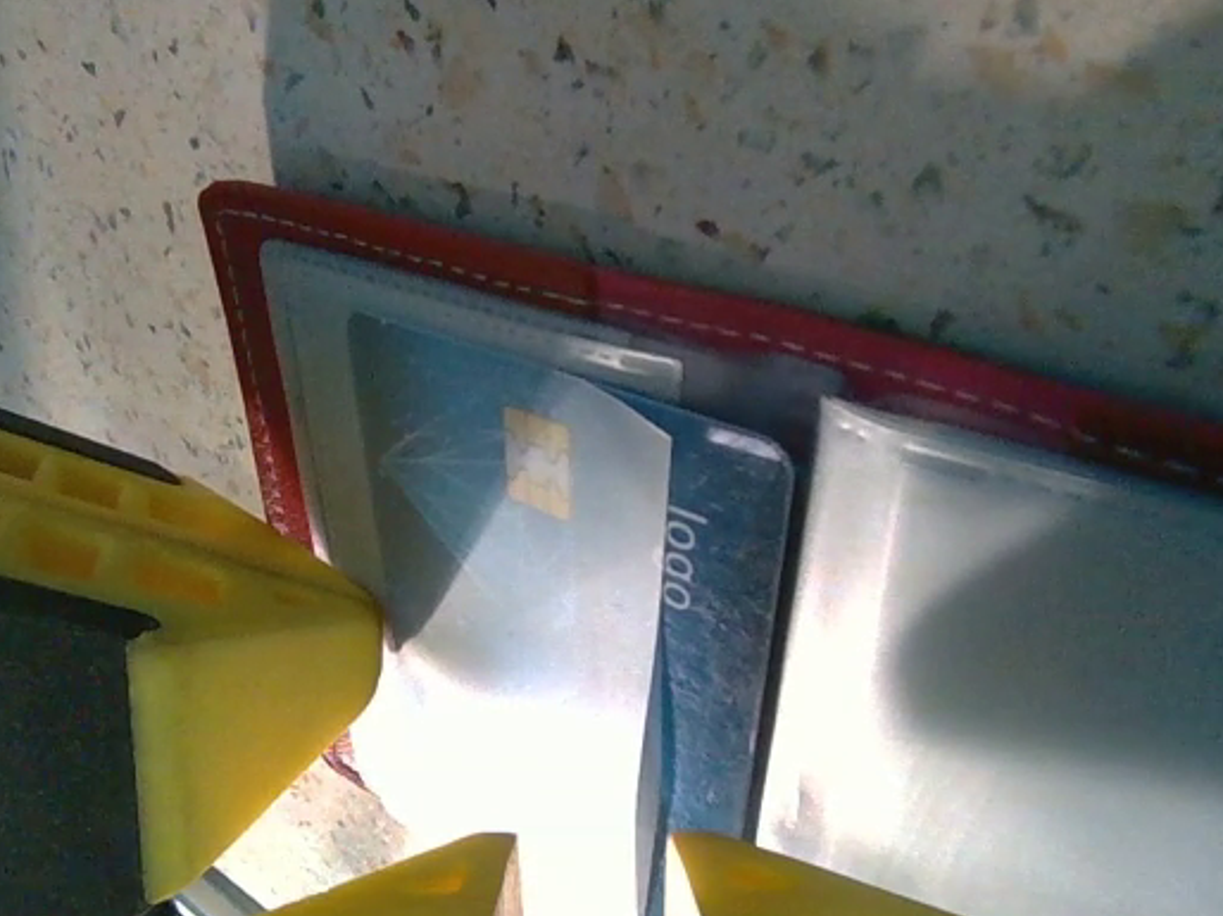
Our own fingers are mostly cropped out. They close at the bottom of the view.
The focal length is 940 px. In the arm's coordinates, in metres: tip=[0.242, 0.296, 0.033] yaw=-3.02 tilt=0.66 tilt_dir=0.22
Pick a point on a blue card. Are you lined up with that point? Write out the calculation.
Blue card: at (724, 643)
Going straight down, the gripper lands at: (682, 782)
Gap right in the image ≈ 0.004 m
Gap up in the image ≈ 0.021 m
Image right, in the arm's axes = (cos(yaw), sin(yaw)) = (cos(-3.02), sin(-3.02)) = (-0.993, -0.121)
Image up, in the arm's axes = (-sin(yaw), cos(yaw)) = (0.121, -0.993)
Move = gap right · image right + gap up · image up = 0.004 · (-0.993, -0.121) + 0.021 · (0.121, -0.993) = (-0.001, -0.021) m
Goal = tip + move = (0.242, 0.296) + (-0.001, -0.021) = (0.241, 0.275) m
Length of the move = √((-0.001)² + (-0.021)²) = 0.021 m
Lined up (within 0.02 m)? 0.021 ≥ 0.02, so no
